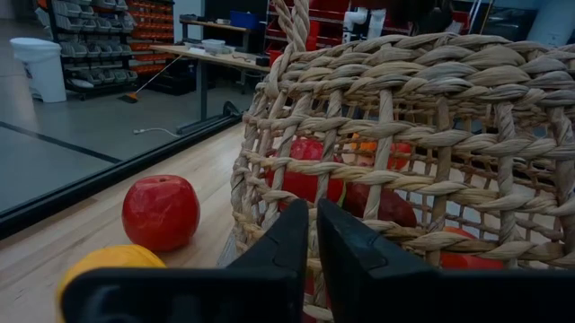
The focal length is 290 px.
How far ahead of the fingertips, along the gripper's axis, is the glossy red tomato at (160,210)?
0.17 m
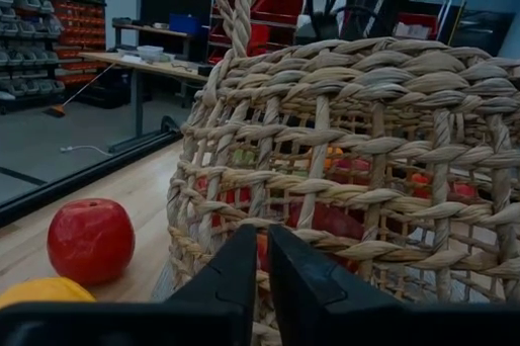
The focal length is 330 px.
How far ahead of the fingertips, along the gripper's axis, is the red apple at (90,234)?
0.15 m
